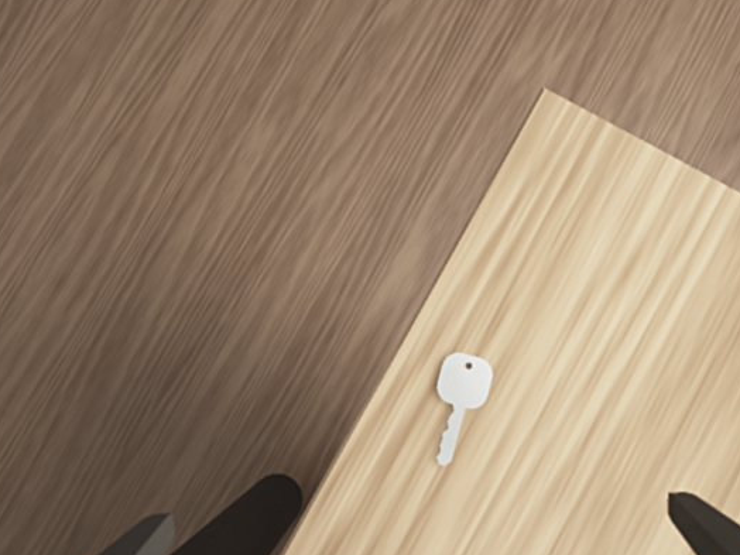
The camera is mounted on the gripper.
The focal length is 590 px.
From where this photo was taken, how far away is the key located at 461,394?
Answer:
300 mm
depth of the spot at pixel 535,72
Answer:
1087 mm
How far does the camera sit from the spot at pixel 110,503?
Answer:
1043 mm
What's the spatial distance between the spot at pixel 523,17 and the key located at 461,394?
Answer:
1000 mm
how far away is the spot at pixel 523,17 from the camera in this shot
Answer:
1102 mm
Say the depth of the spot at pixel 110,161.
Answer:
1122 mm
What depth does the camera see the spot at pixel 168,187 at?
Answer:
1108 mm
